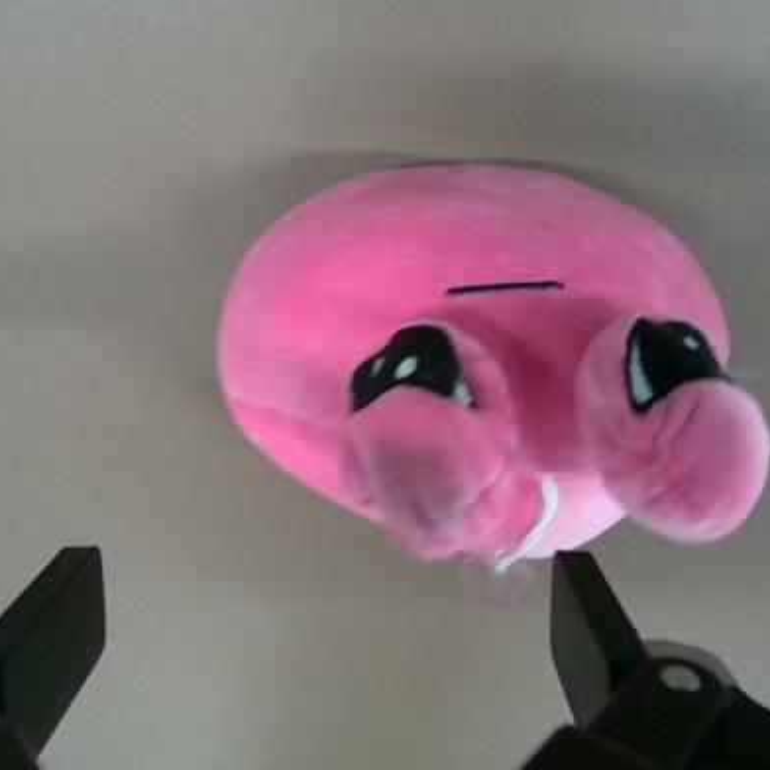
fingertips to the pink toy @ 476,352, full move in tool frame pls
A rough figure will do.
Right by 4 centimeters, then up by 4 centimeters, then forward by 6 centimeters
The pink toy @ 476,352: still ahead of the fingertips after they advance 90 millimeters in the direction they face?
No
